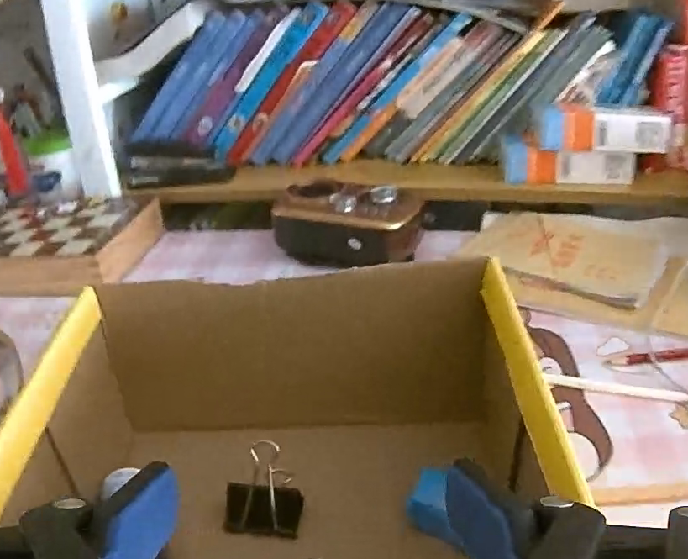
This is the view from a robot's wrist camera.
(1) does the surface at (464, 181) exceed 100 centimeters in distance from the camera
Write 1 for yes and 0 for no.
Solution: 0
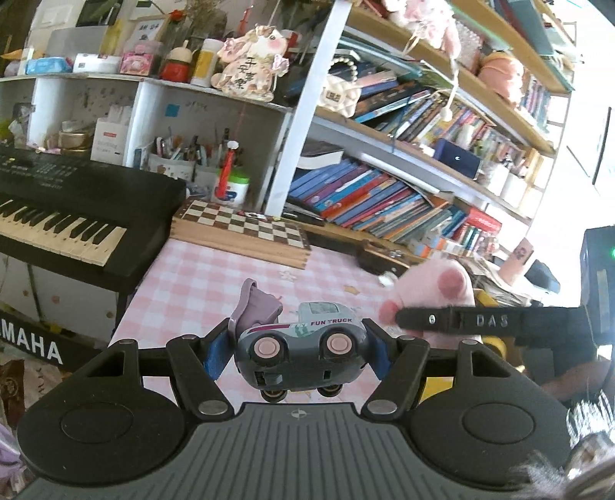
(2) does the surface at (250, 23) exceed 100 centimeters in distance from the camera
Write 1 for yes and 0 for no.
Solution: 0
